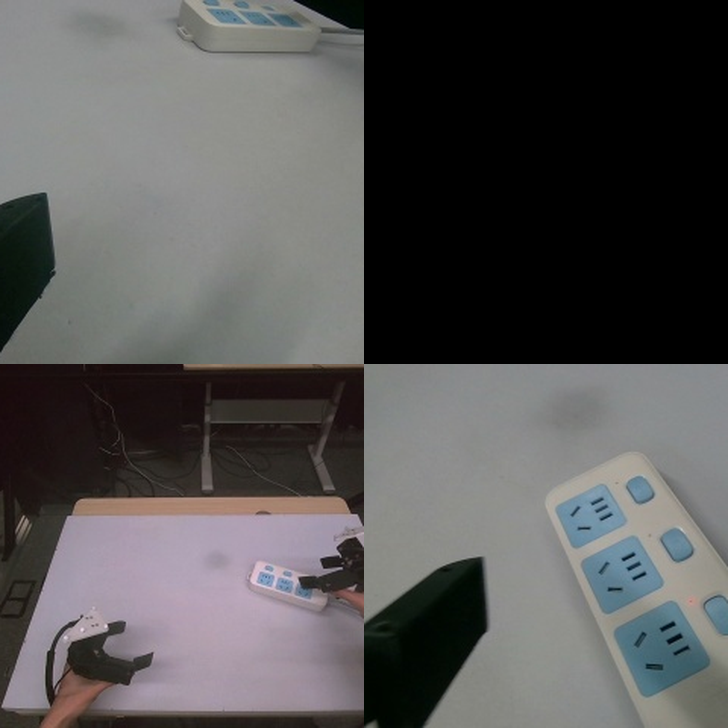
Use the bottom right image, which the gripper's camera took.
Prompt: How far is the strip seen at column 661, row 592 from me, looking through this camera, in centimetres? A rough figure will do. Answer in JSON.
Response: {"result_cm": 16}

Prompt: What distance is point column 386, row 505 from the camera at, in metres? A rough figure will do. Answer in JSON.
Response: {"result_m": 0.30}

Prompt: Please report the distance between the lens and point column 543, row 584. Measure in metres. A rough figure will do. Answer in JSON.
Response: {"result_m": 0.21}

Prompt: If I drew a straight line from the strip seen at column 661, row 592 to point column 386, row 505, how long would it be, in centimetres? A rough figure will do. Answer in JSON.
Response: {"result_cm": 25}

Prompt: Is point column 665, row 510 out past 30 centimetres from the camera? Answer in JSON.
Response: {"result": false}

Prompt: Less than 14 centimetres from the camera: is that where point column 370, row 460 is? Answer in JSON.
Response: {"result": false}

